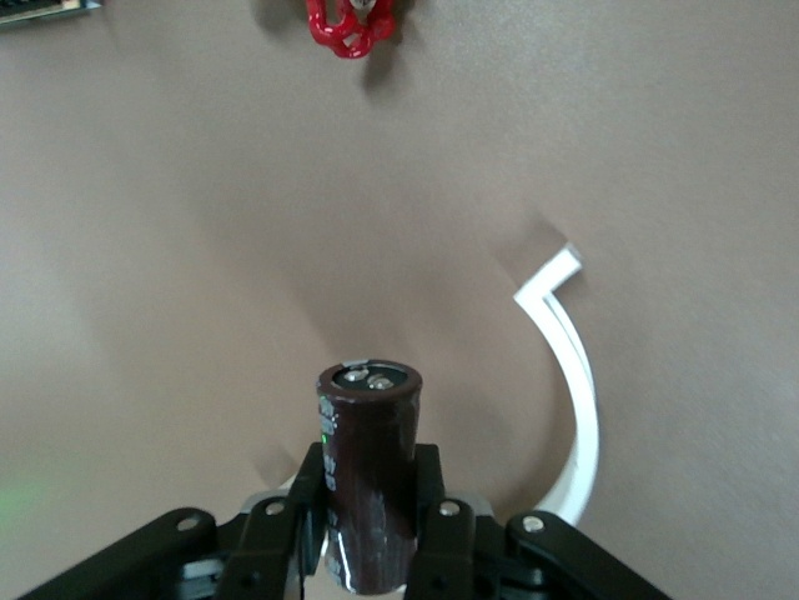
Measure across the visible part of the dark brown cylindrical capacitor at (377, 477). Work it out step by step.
True span ≈ 2.5 cm
Endpoints: (326, 477), (413, 477)
Span in pixels = 413 - 326 = 87 px
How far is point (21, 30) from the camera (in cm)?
25.7
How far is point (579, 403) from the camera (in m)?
0.18
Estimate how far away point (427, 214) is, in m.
0.21
